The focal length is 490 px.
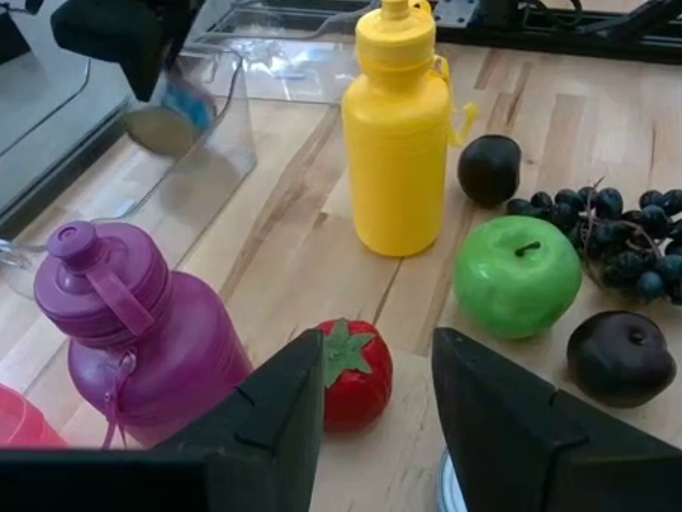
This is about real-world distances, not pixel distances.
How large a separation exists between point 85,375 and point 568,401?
0.638ft

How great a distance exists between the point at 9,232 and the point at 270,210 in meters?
0.251

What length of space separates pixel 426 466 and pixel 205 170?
13.95 inches

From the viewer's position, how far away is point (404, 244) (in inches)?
15.36

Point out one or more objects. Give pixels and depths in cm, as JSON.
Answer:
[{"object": "red tomato", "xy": [353, 372], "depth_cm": 27.3}, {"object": "purple bottle", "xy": [137, 324], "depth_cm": 17.2}]

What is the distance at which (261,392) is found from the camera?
0.073m

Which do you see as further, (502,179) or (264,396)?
(502,179)

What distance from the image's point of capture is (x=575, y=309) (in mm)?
356

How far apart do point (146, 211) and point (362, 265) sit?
0.223 meters

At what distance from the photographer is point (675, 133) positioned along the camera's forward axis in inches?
18.52

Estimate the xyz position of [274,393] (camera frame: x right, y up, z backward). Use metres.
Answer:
(-0.010, -0.021, -0.072)

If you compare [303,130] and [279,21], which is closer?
[303,130]

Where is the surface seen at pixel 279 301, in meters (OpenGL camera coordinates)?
(-0.049, -0.036, -0.386)

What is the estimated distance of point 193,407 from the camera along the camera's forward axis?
0.209m

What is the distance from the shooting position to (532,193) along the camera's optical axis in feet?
1.430

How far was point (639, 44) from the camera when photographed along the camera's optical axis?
21.51 inches

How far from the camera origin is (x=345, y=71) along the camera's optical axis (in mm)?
595

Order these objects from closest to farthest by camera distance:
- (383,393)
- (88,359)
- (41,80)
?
(88,359)
(383,393)
(41,80)
